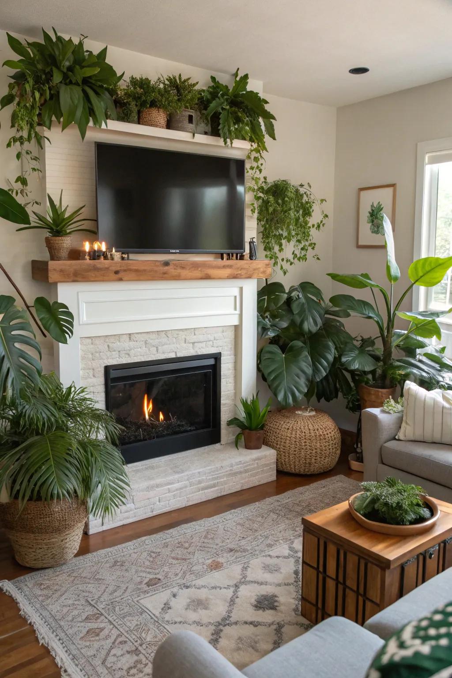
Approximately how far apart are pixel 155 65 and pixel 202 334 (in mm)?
1716

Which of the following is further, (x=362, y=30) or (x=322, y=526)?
(x=362, y=30)

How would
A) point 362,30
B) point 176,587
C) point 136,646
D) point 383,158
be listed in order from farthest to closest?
point 383,158, point 362,30, point 176,587, point 136,646

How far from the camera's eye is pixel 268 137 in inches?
171

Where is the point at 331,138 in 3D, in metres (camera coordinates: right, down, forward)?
(0.87, -1.67, 4.79)

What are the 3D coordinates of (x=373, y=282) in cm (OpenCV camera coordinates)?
(100, -38, 390)

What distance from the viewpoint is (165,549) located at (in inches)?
114

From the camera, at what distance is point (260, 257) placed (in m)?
4.36

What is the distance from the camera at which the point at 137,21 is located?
119 inches

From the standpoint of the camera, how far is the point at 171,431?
3.79 m

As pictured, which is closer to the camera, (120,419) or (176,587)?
(176,587)

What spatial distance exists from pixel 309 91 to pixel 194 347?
212 cm

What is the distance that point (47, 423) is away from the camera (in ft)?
8.64

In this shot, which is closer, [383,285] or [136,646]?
[136,646]

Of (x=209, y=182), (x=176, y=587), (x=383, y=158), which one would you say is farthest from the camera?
(x=383, y=158)

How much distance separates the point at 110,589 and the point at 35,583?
35cm

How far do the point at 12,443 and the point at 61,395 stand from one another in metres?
0.32

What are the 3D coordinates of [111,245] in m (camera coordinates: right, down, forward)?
(-0.67, -0.55, 3.38)

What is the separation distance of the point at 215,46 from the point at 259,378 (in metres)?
2.32

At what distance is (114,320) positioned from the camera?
337 centimetres

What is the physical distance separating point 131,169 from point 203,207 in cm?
55

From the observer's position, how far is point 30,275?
10.8 ft

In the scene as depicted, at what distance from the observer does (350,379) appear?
16.3 ft
